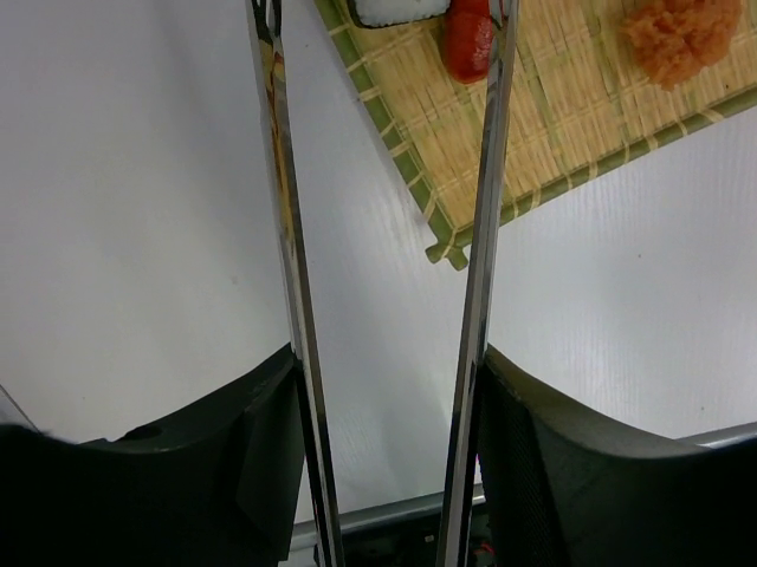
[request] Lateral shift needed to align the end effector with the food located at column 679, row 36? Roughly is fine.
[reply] 12 centimeters right
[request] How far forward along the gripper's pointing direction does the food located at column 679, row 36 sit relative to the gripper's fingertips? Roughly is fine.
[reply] 12 centimeters
